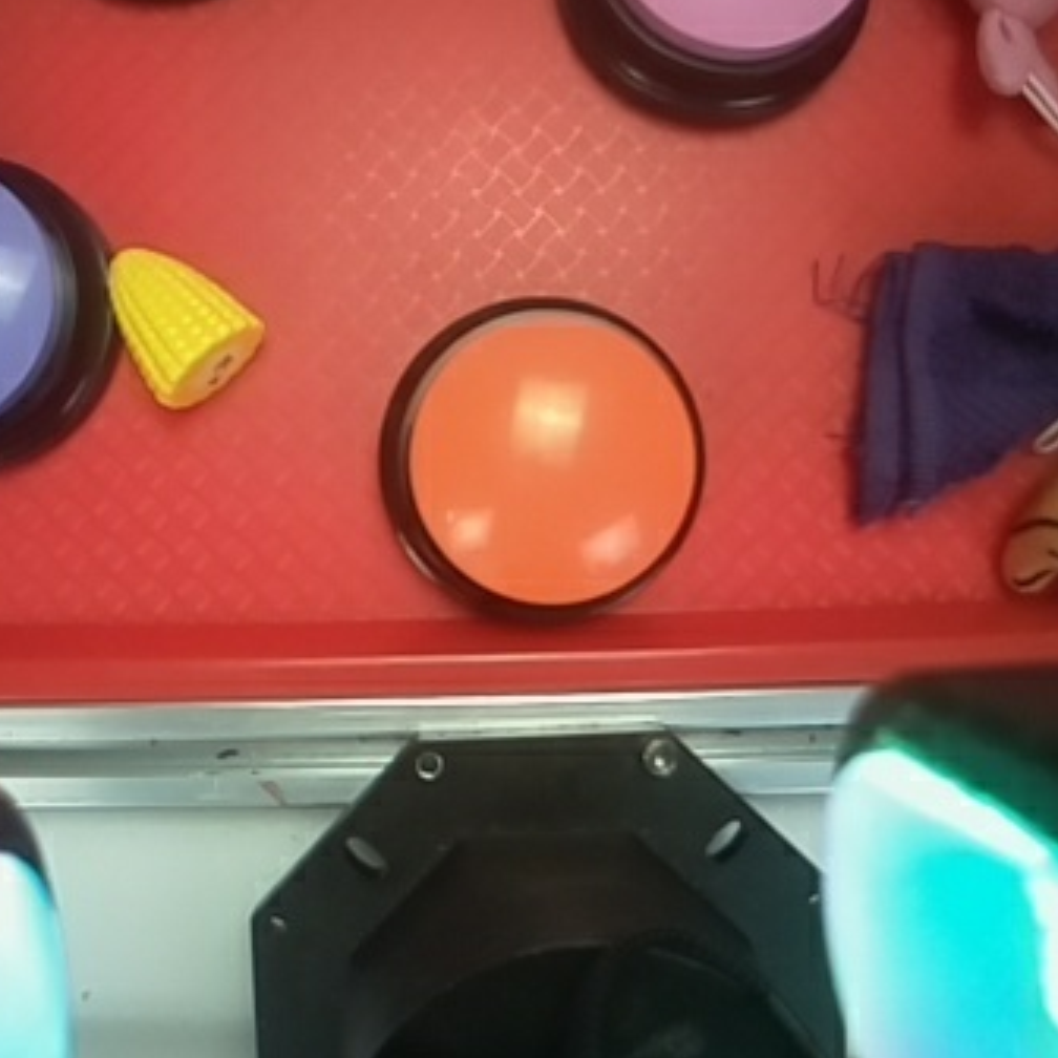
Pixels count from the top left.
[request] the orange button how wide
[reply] 81 millimeters
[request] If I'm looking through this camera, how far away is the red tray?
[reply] 292 millimeters
